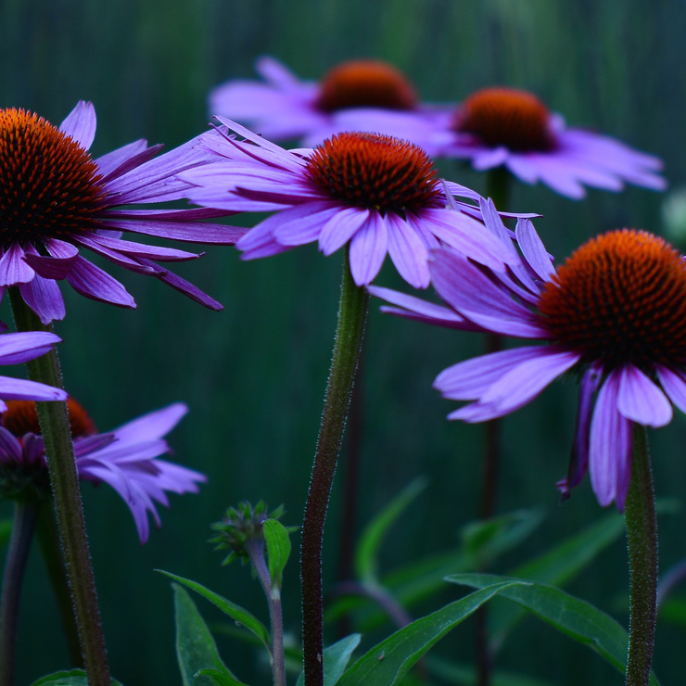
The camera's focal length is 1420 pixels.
(1) For the log: distance between the pointed green leaf located at (382, 529) and the red-orange center disc located at (12, 183)? Tell me briefly.
Solution: Close to 17.5 cm.
(2) Which is farther away in this picture, the pointed green leaf located at (382, 529) or the red-orange center disc located at (12, 183)? Tell me briefly.
Solution: Probably the pointed green leaf.
(3) Is it the point at (188, 376) or the point at (371, 169) that's farther from the camera? Answer in a sentence.
Solution: The point at (188, 376) is farther.
(4) How far is the echinacea flower located at (638, 340) from me, looking through this camera? Answer in a sentence.
Solution: The echinacea flower located at (638, 340) sits about 25.2 cm away.
(5) How far away does the point at (197, 364) sit from the point where this was shot? Tell me briefly.
Solution: 53.5 cm from the camera.
(6) Say the depth of the point at (34, 235). Answer in a sentence.
Solution: The camera is 26.8 cm from the point at (34, 235).
